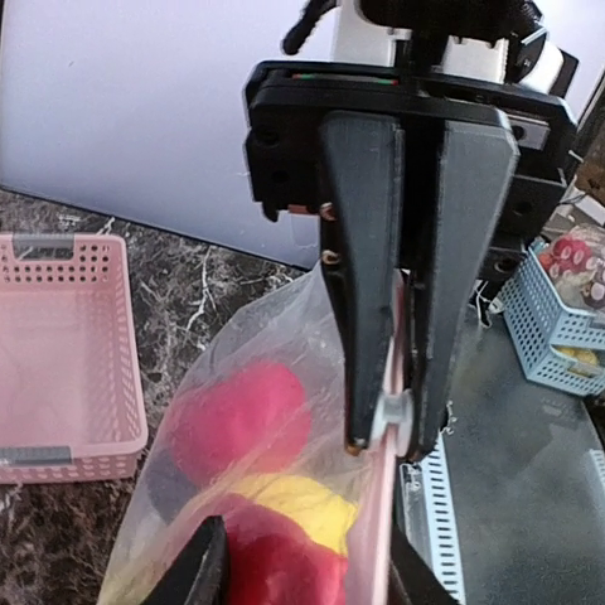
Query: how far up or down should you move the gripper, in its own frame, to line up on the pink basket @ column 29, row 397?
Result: down by 16 cm
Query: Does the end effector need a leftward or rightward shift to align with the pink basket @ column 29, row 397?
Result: left
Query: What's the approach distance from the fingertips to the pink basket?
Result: 26 cm
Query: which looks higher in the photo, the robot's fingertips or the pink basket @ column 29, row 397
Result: the pink basket @ column 29, row 397
